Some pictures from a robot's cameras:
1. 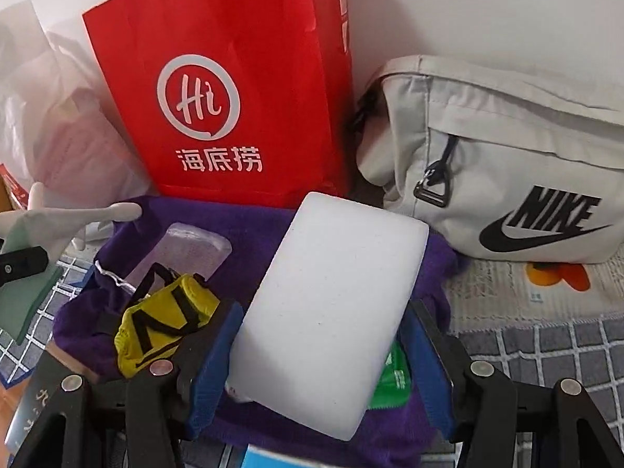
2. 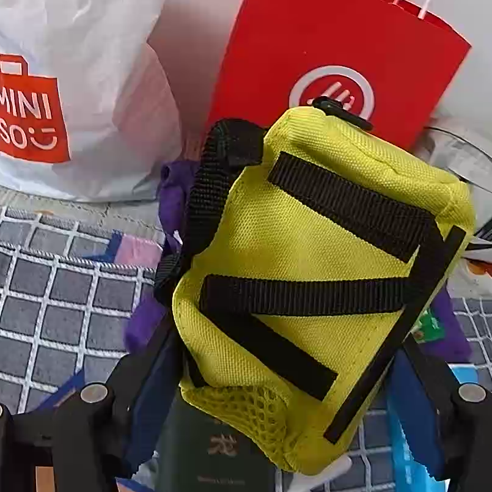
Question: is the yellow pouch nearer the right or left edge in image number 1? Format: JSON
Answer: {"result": "left"}

